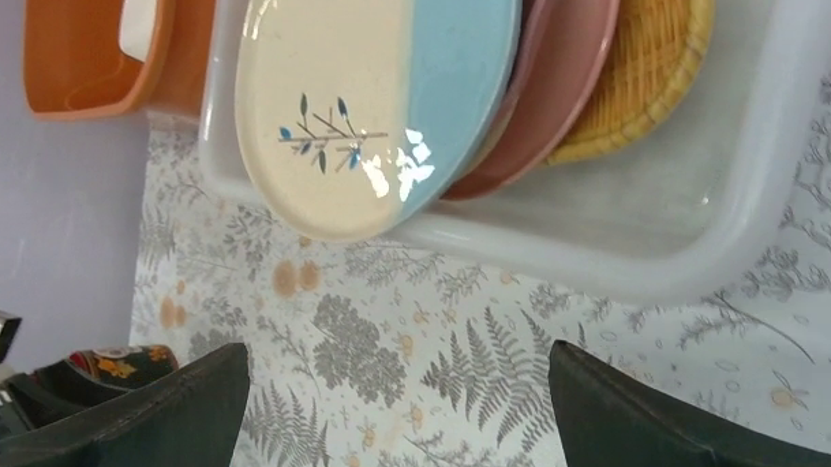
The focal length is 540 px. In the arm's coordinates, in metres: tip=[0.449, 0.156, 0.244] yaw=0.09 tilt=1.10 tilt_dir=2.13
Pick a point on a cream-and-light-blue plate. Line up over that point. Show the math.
Cream-and-light-blue plate: at (377, 58)
Where the gripper would land: (658, 331)
Offset right in the picture ≈ -0.090 m
Offset up in the picture ≈ 0.144 m
Picture right, in the arm's axes = (cos(yaw), sin(yaw)) = (cos(0.09), sin(0.09)) = (0.996, 0.090)
Picture up, in the arm's axes = (-sin(yaw), cos(yaw)) = (-0.090, 0.996)
Move = offset right * picture right + offset up * picture up = -0.090 * (0.996, 0.090) + 0.144 * (-0.090, 0.996) = (-0.103, 0.135) m
Goal = tip + move = (0.449, 0.156) + (-0.103, 0.135) = (0.346, 0.291) m
Length of the move = sqrt((-0.103)^2 + 0.135^2) = 0.170 m
Lined up before moving (within 0.02 m)? 0.170 >= 0.02, so no
